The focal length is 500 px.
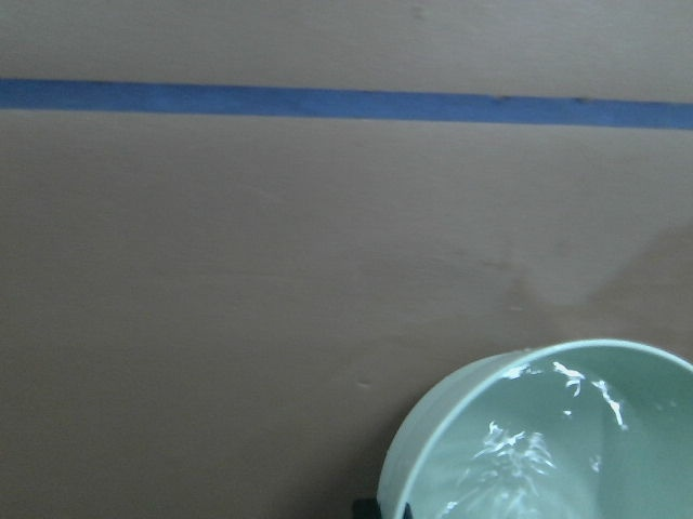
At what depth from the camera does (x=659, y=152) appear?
7.18 inches

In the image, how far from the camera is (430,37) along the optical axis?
0.564 feet

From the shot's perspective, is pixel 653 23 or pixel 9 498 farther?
pixel 653 23

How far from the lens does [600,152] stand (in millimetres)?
180

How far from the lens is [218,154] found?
16.4 cm

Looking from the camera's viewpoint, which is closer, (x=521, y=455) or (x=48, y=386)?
(x=48, y=386)

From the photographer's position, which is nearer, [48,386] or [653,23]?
[48,386]

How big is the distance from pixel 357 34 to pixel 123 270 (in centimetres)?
10.9

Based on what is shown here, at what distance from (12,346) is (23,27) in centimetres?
10.0

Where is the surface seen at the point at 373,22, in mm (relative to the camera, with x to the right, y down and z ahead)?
(9, -81, 169)

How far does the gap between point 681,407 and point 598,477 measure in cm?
4.0

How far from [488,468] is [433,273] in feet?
0.234

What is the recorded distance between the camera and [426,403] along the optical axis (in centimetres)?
16.7

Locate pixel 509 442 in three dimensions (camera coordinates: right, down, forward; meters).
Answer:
(0.057, 0.063, 0.177)

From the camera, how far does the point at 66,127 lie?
0.159m

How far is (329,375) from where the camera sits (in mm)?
168

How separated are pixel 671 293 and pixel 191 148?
6.98 inches

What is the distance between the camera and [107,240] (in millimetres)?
160

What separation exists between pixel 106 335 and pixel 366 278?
0.086m

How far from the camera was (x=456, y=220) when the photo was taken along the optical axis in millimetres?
174

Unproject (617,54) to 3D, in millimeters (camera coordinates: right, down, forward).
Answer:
(97, -75, 180)
